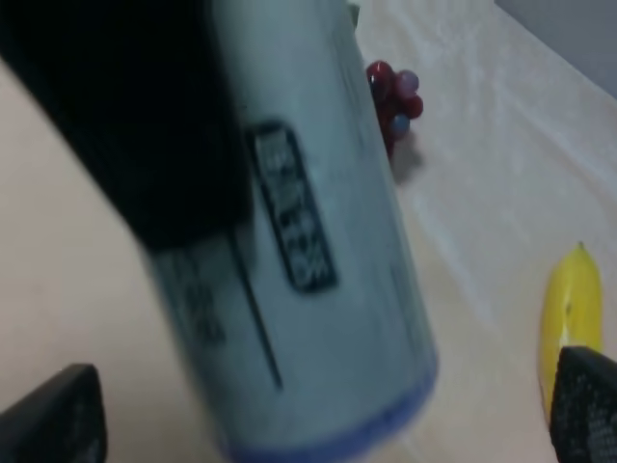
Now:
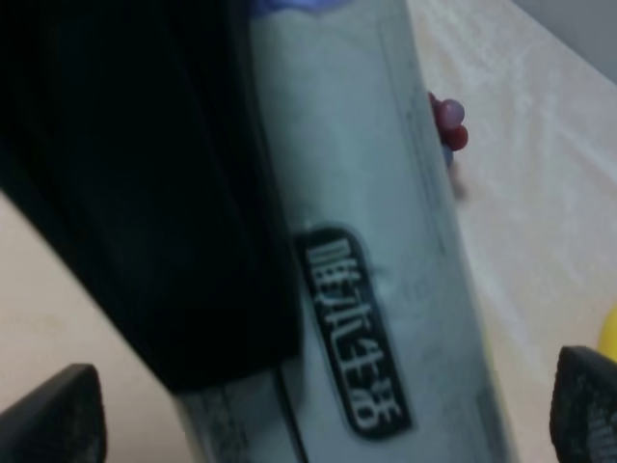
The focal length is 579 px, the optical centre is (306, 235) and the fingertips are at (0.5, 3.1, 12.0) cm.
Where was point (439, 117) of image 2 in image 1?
[395, 86]
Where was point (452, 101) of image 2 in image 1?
[407, 72]
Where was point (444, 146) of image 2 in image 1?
[401, 115]
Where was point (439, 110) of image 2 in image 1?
[395, 80]
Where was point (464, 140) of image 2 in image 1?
[419, 109]
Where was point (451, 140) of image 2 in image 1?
[408, 109]
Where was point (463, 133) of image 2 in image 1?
[418, 102]
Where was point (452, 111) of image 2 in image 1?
[407, 80]
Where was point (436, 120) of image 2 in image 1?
[392, 89]
